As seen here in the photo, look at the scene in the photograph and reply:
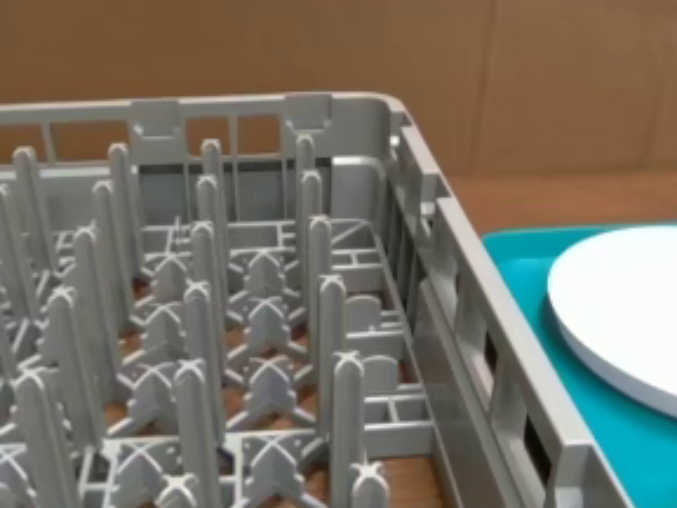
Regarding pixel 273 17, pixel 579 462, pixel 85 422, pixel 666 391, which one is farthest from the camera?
pixel 273 17

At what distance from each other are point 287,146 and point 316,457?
226mm

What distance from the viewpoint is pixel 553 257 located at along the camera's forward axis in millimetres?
500

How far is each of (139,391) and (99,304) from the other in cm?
4.5

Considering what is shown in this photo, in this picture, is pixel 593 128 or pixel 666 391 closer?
pixel 666 391

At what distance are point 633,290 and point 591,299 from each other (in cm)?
2.9

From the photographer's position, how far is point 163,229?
479 millimetres

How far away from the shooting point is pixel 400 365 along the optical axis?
1.289ft

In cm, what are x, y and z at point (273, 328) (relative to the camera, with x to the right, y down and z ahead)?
(-3.4, 3.8, 39.5)

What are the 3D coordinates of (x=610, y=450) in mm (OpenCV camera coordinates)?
(121, 88, 346)

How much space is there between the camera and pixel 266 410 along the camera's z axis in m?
0.355

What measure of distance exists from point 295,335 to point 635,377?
16.9 cm

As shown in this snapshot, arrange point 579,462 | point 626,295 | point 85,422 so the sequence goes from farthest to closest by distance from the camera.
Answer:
point 626,295 > point 85,422 > point 579,462

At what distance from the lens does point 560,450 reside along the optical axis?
0.669 ft

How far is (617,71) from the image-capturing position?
0.608m

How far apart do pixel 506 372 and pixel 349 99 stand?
0.264 metres

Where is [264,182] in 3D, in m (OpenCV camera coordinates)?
(-0.048, -0.046, 0.492)

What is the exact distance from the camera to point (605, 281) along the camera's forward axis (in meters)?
0.448

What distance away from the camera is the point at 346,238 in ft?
1.563

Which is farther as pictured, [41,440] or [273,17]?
[273,17]

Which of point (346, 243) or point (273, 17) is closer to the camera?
point (346, 243)

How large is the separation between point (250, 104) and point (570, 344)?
23.4 centimetres

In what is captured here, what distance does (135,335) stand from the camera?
0.417 meters
